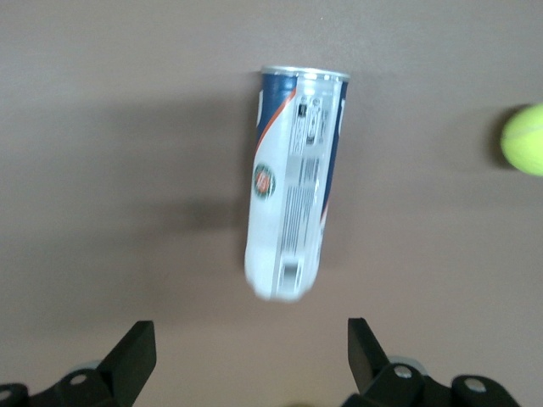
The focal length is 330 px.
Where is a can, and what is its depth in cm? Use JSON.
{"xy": [300, 99], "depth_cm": 23.8}
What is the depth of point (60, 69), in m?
0.302
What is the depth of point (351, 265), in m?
0.376
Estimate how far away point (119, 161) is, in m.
0.333
